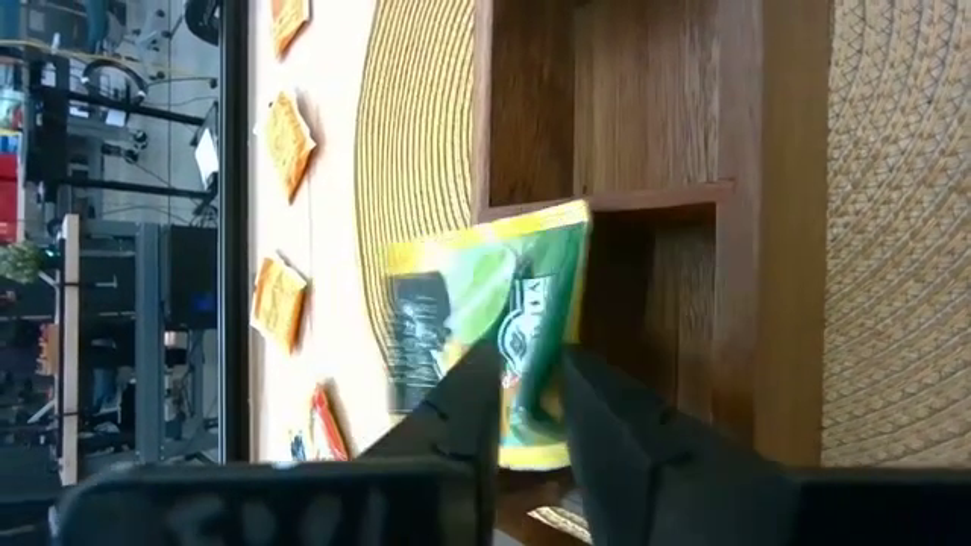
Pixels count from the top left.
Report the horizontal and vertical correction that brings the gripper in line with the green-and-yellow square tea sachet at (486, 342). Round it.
Left: 1 centimeter and up: 1 centimeter.
